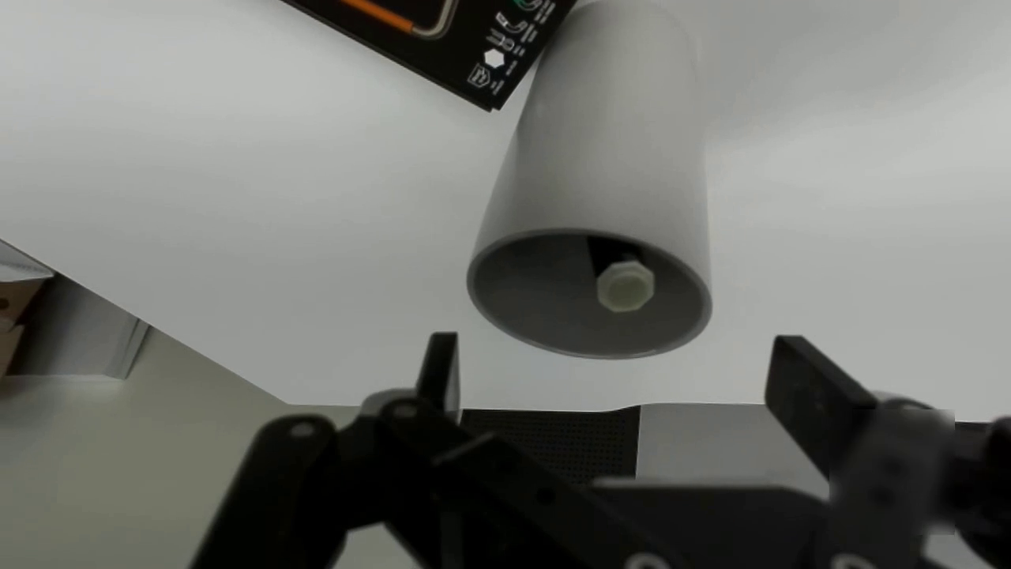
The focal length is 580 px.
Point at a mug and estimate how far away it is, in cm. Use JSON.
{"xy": [612, 150], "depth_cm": 18.4}
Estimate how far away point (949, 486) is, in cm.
11.3
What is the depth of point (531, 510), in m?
0.082
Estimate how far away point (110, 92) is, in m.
0.341
